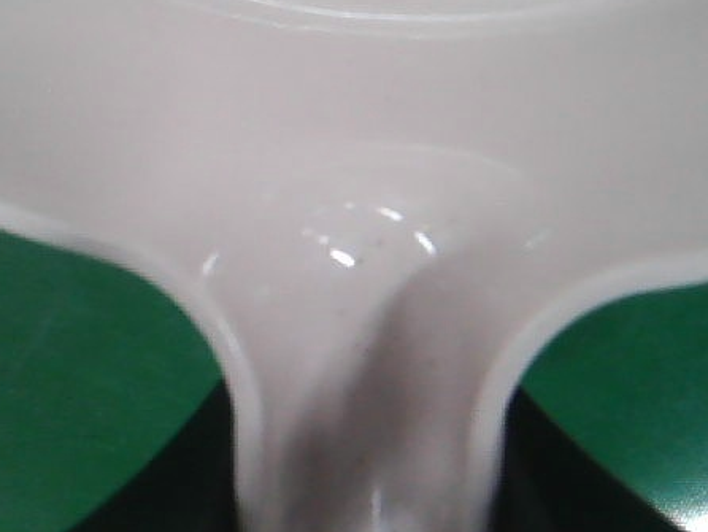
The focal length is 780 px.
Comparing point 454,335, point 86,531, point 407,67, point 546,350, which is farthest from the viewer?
point 546,350

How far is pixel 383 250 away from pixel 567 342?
7.5cm

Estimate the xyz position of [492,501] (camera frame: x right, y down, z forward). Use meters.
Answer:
(0.014, 0.023, 0.079)

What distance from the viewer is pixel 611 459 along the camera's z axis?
0.184 meters

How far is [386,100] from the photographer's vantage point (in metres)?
0.119

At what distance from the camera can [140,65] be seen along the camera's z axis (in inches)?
4.61

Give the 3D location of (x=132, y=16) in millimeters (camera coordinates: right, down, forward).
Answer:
(-35, -39, 122)

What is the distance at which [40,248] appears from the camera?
0.589 feet

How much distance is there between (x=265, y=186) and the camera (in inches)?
4.50

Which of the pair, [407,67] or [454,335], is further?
[407,67]

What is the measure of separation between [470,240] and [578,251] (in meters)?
0.016

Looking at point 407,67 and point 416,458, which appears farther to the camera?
point 407,67

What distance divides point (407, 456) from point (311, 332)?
26mm

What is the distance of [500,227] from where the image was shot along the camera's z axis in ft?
0.367

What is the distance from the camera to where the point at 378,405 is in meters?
0.105

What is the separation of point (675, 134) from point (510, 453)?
0.170 feet

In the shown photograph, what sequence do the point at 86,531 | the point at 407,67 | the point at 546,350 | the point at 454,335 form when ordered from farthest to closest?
the point at 546,350 > the point at 407,67 > the point at 454,335 > the point at 86,531

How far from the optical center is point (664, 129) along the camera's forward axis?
11.1 centimetres

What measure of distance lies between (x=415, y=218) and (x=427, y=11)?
49mm

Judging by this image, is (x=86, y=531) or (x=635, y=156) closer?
(x=86, y=531)

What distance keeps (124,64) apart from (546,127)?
0.064 metres

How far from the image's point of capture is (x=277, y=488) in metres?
0.080

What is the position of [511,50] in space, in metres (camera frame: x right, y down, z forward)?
(0.024, -0.033, 0.119)
